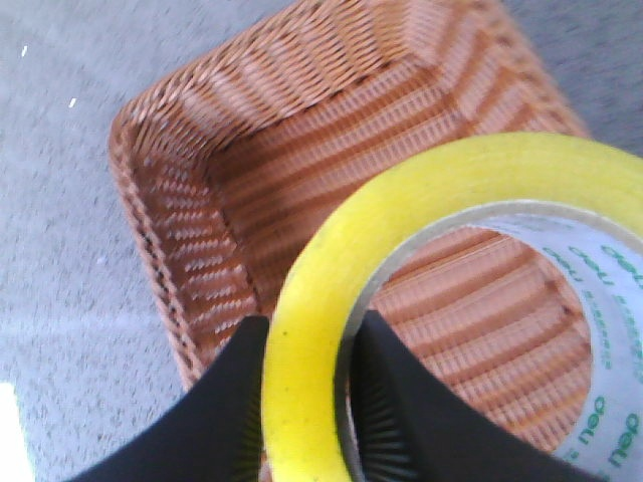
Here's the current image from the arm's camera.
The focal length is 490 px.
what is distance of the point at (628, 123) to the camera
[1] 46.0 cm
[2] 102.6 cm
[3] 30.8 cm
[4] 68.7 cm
[3]
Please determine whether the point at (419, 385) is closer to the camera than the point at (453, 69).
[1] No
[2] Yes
[2]
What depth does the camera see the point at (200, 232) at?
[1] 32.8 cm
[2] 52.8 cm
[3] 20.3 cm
[1]
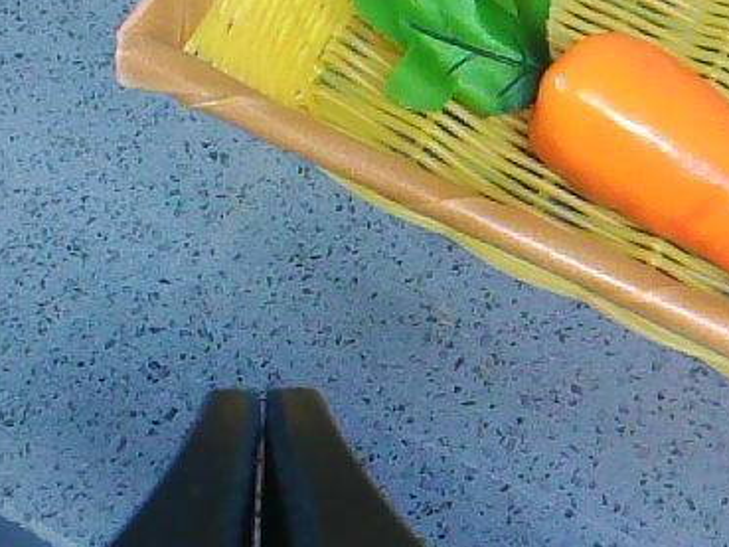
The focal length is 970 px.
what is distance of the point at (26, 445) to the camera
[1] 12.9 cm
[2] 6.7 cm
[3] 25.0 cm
[3]
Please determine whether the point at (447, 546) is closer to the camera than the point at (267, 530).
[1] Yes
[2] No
[2]
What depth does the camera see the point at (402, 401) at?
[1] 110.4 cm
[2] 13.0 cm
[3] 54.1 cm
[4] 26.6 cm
[4]
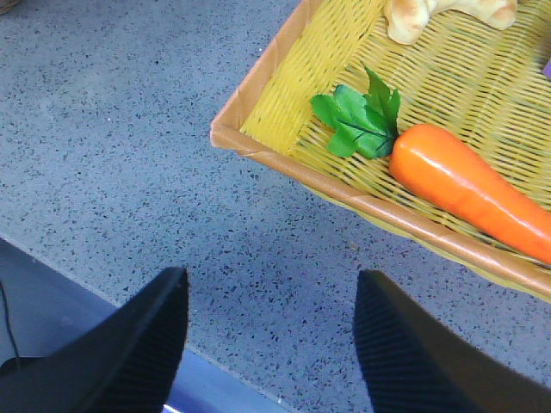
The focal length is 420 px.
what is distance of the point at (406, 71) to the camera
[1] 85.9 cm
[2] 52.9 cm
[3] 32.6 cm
[3]
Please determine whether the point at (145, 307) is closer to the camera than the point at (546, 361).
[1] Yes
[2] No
[1]
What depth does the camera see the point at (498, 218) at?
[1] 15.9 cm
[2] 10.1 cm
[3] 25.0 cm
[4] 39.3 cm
[3]
